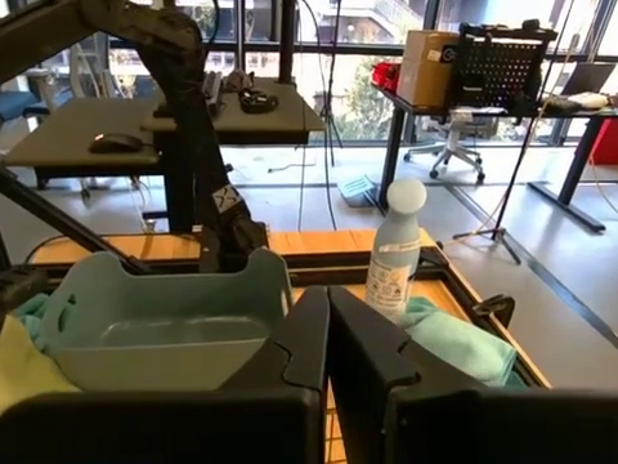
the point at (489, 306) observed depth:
0.66 m
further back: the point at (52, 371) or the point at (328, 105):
The point at (328, 105)
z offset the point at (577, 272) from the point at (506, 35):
0.36 m
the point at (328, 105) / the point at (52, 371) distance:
3.33 m
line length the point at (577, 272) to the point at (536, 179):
1.42 m
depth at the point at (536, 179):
3.63 m
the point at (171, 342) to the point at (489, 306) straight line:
0.48 m
